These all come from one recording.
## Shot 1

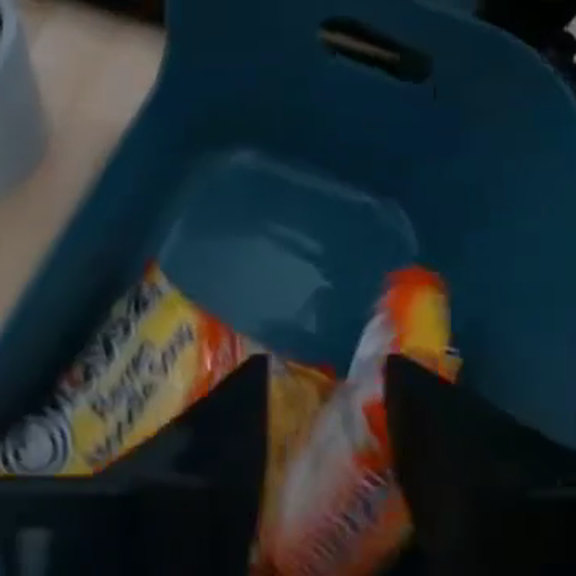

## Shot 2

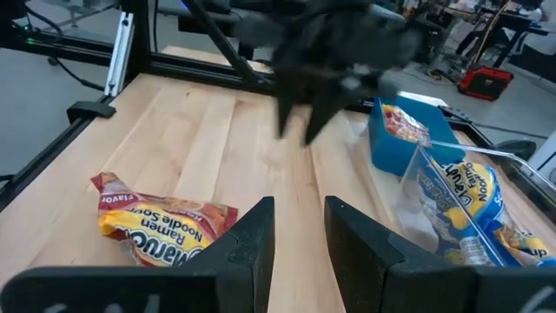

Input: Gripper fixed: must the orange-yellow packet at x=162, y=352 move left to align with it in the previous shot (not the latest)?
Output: nope
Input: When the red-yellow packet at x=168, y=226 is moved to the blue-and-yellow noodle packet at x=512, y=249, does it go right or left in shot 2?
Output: right
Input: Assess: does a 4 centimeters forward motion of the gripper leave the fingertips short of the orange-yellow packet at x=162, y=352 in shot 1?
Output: yep
